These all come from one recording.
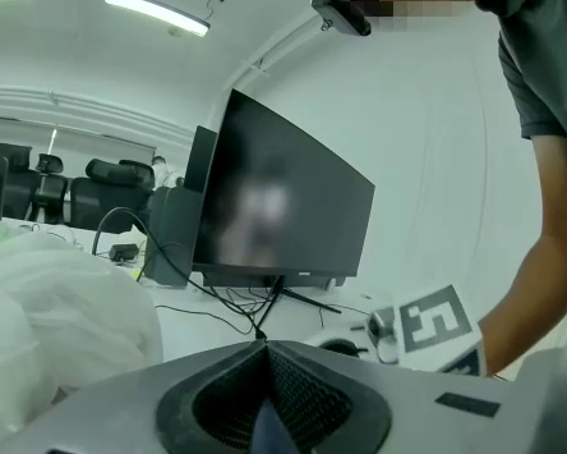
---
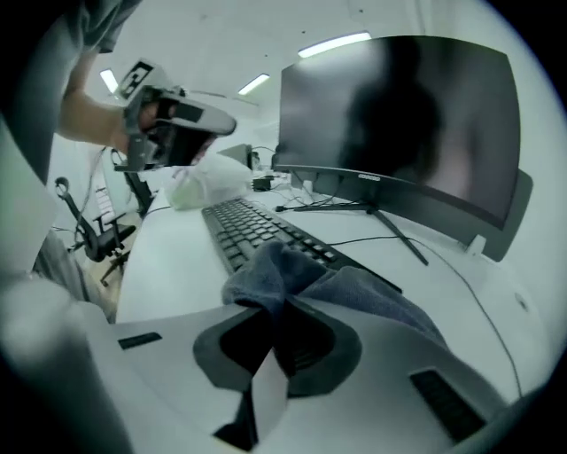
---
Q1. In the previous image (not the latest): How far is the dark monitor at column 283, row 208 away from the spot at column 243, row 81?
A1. 2963 millimeters

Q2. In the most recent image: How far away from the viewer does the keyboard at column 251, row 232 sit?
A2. 233 millimeters

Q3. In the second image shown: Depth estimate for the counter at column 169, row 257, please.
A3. 194 millimeters

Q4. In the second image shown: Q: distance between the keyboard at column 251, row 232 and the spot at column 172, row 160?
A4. 179 millimeters

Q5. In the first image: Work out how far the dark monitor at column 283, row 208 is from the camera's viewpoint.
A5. 456 millimeters

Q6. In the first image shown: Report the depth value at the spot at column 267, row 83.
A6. 2583 millimeters

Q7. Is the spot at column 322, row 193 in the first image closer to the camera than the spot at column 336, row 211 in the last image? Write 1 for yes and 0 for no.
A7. 0

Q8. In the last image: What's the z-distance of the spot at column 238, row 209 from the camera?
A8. 329 millimeters

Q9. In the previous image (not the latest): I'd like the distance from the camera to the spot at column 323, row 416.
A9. 55 millimeters

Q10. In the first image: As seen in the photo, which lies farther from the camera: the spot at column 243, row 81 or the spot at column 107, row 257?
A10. the spot at column 243, row 81

